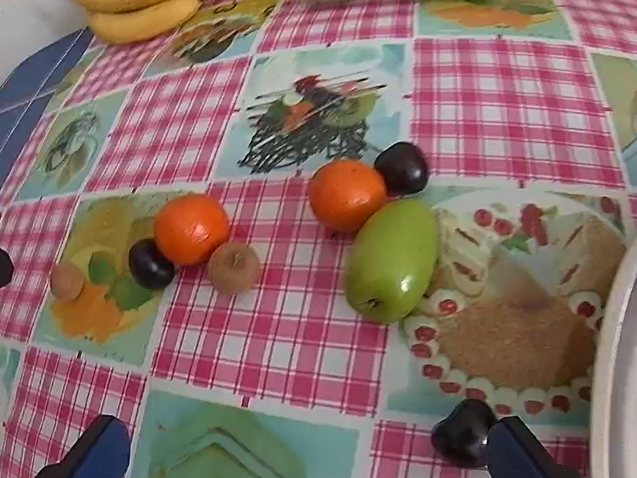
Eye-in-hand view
> Turn the picture a quarter turn counterclockwise: would the orange located at 347,190 be above or below the brown fruit located at 232,268?
above
> If this photo were turned upside down, which would then appear lower in it: the orange located at 347,190 or the brown fruit located at 232,268?
the orange
> After mirroring the image left-to-right, would the orange located at 347,190 sit to the left or right of the brown fruit located at 232,268?
left
> After applying np.flipud to the image, which would appear higher, the brown fruit located at 232,268 or the orange located at 347,190?
the brown fruit
